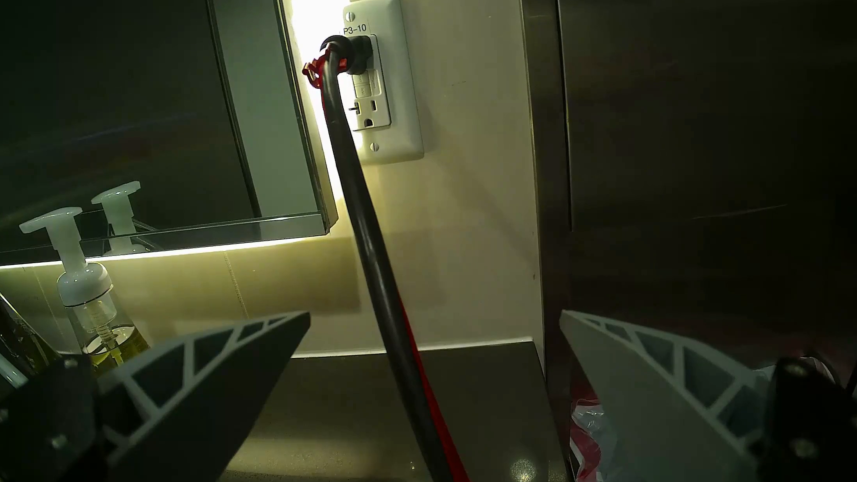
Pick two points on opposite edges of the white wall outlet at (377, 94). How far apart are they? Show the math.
Actual size ≈ 12.1 cm
Endpoints: (363, 0), (388, 163)
Size in the image = √((388 − 363)² + (163 − 0)²) = 165 px
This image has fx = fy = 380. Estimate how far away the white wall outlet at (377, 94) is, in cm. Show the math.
Distance = focal length × actual size / size in the image = 380 × 12.1 / 165 = 27.9 cm
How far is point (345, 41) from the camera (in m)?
0.231
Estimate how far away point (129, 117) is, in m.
0.255
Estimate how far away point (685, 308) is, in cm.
33.3
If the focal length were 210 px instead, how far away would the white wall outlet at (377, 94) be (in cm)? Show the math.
Distance = focal length × actual size / size in the image = 210 × 12.1 / 165 = 15.4 cm
